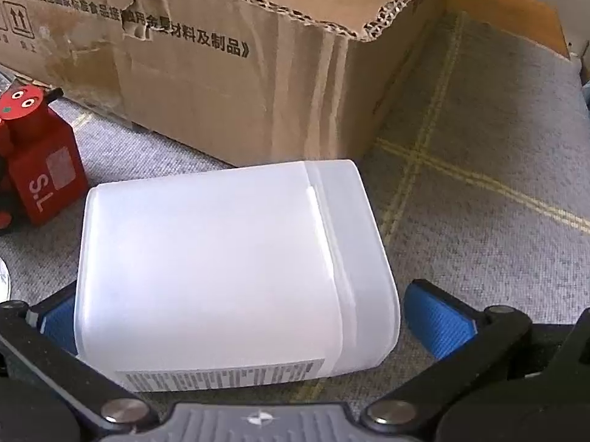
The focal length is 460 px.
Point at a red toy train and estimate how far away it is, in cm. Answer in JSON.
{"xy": [16, 159], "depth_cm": 14.1}
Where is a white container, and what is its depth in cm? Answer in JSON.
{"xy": [256, 274], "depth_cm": 10.9}
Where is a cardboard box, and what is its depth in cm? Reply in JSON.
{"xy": [242, 69], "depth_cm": 14.1}
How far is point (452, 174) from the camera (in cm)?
19.0
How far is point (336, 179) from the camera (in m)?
0.134
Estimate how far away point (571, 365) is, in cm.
5.9
